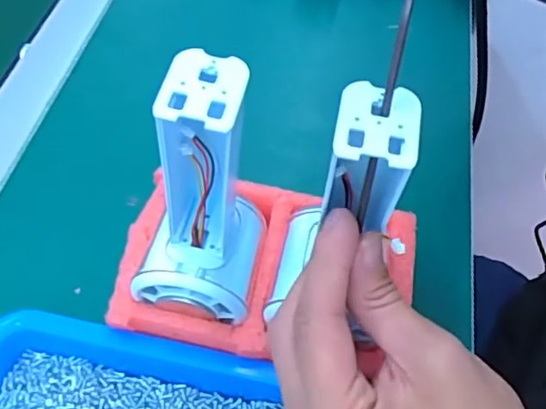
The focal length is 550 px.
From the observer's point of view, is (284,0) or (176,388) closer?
(176,388)

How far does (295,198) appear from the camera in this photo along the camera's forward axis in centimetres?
30.2

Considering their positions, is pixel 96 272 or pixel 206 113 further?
pixel 96 272

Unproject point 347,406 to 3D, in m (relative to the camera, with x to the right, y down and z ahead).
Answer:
(0.023, 0.063, 0.171)

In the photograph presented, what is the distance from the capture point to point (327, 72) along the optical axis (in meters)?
0.417

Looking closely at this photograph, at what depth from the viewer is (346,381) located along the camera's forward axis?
17.3cm

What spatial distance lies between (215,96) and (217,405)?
0.167 m

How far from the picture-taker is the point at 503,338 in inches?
15.90

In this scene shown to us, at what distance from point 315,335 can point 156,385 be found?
13.3 cm

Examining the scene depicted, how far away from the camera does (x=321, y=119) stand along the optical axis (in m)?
0.388

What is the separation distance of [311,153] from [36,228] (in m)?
0.187

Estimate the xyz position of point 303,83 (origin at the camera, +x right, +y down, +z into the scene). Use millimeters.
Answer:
(23, -90, 410)

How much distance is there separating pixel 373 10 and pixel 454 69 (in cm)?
14.3

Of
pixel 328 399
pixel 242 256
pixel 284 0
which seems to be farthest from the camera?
pixel 284 0

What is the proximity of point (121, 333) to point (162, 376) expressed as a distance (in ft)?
0.103

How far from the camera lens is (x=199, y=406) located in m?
0.274

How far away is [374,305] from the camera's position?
0.637 feet

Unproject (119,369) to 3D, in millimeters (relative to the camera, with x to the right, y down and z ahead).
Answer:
(-79, 84, 282)

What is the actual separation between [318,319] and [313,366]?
15 mm

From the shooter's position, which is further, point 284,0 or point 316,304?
point 284,0

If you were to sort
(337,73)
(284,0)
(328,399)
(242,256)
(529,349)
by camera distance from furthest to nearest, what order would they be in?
(284,0) > (337,73) > (529,349) > (242,256) > (328,399)

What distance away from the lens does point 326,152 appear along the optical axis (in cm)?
37.0

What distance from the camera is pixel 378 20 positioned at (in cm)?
46.2
